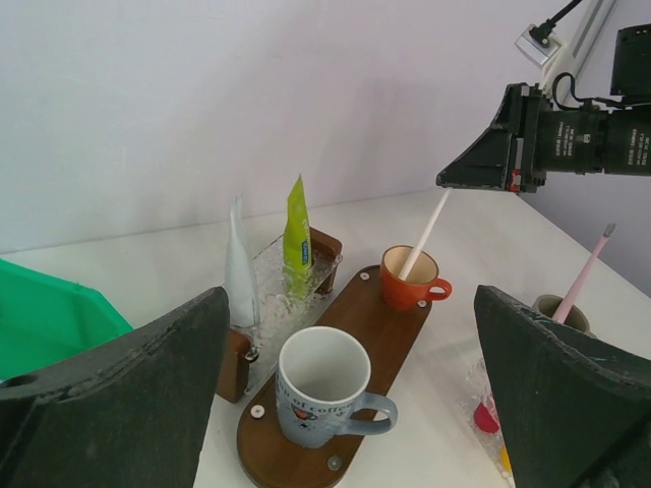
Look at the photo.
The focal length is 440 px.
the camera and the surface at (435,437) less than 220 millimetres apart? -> No.
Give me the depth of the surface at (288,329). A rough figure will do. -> About 454 millimetres.
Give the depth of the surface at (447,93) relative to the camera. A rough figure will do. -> About 652 millimetres.
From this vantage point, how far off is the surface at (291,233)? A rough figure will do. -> About 436 millimetres.
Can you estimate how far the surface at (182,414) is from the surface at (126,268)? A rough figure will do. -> About 453 millimetres.
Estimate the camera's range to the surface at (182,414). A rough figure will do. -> About 111 millimetres.
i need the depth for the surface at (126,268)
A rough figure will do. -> About 521 millimetres.
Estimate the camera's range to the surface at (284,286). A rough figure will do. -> About 444 millimetres.
